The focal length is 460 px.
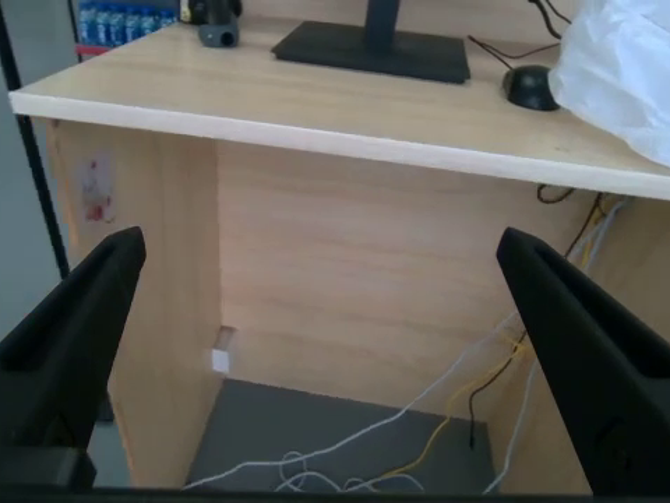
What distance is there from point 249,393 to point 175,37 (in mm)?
919

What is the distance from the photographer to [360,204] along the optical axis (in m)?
0.90

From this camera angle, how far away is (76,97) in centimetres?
36.2

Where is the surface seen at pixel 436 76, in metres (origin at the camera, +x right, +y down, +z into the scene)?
(0.105, -0.184, 0.492)

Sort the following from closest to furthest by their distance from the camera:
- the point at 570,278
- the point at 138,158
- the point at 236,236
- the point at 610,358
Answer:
the point at 610,358, the point at 570,278, the point at 138,158, the point at 236,236

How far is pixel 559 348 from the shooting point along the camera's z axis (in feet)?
0.35

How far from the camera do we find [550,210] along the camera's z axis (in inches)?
34.81

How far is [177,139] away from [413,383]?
0.85 meters

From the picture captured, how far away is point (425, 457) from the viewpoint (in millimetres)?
1129

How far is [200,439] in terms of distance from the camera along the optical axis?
42.62 inches

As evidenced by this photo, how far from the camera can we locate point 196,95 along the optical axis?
0.39 m

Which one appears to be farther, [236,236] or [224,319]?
[224,319]

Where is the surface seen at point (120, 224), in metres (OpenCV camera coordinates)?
(-0.270, -0.034, 0.544)

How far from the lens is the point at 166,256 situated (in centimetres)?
69.1

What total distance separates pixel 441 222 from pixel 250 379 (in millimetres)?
678

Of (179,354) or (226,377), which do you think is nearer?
(179,354)

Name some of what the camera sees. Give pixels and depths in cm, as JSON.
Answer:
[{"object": "bag", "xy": [663, 77], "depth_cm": 35.9}]

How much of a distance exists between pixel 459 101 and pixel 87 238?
425mm
